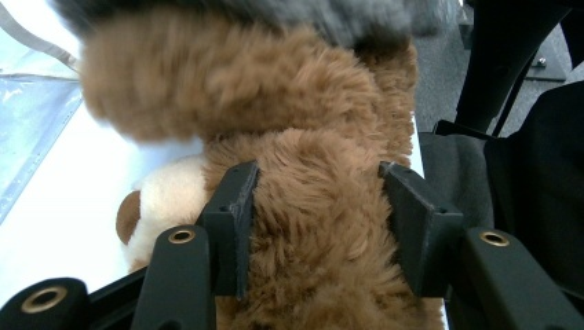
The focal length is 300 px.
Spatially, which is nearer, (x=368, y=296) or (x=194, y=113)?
(x=368, y=296)

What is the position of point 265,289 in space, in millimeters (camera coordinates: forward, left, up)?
(83, 8, -35)

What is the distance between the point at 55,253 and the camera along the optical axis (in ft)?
0.646

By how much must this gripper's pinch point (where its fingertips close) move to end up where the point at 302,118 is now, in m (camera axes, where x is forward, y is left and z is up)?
(0.006, 0.006, 0.026)

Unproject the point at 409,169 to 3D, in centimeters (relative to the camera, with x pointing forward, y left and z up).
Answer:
(9.9, -3.9, -0.2)

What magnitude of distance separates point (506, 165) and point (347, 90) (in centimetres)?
26.2

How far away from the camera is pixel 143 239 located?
97mm

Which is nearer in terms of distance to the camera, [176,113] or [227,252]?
[227,252]

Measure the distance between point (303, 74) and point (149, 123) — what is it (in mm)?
73

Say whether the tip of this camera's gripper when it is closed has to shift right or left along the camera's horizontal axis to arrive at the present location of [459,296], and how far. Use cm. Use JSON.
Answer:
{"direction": "right", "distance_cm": 2.8}

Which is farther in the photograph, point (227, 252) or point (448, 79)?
point (448, 79)

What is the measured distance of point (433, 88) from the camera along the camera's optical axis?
3.715 feet

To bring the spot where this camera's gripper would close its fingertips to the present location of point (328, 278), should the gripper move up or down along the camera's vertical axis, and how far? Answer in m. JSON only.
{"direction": "down", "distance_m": 0.024}

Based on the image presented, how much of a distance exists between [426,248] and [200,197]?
70mm

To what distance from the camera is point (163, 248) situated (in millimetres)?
63

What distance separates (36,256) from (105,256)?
46 mm

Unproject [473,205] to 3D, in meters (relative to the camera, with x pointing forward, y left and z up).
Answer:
(0.295, -0.180, -0.040)

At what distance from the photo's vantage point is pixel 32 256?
19.6 cm

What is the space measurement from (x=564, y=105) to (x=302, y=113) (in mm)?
313

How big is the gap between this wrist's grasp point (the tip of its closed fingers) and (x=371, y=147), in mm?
29

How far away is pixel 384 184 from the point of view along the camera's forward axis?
3.88 inches

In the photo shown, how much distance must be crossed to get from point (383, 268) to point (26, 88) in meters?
0.345

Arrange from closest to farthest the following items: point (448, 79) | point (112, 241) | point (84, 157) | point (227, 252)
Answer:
1. point (227, 252)
2. point (112, 241)
3. point (84, 157)
4. point (448, 79)

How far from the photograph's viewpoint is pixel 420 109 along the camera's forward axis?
1084 millimetres

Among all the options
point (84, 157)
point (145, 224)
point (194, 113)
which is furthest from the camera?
point (84, 157)

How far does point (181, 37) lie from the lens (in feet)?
0.403

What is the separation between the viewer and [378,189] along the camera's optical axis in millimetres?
98
